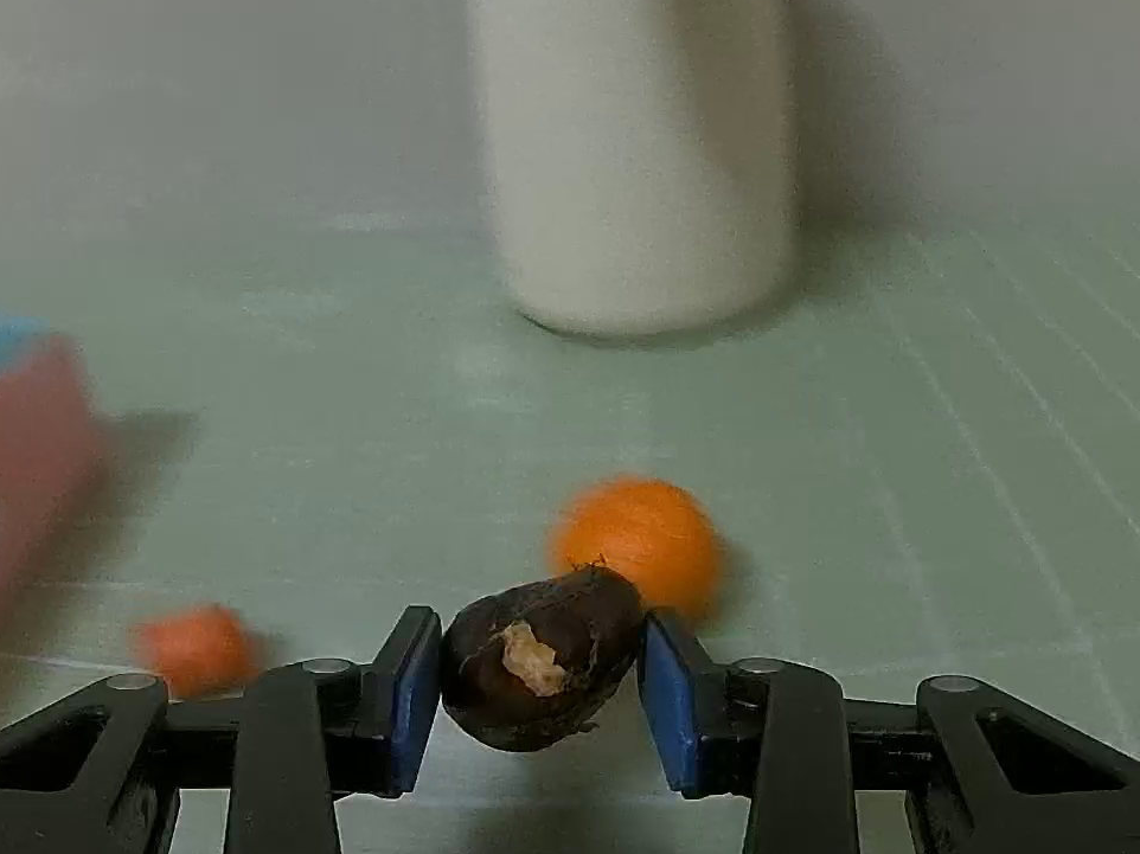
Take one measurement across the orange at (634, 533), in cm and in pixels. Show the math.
Actual size ≈ 3.8 cm
Opposite edges: (568, 505), (721, 571)
Apparent size = √((721 − 568)² + (571 − 505)²) = 167 px
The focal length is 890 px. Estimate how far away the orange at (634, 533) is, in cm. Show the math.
Distance = focal length × actual size ÷ apparent size = 890 × 3.8 ÷ 167 = 20.3 cm
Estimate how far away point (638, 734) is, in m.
0.180
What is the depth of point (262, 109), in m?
0.468
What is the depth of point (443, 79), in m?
0.450
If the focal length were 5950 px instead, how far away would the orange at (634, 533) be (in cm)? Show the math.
Distance = focal length × actual size ÷ apparent size = 5950 × 3.8 ÷ 167 = 135.4 cm
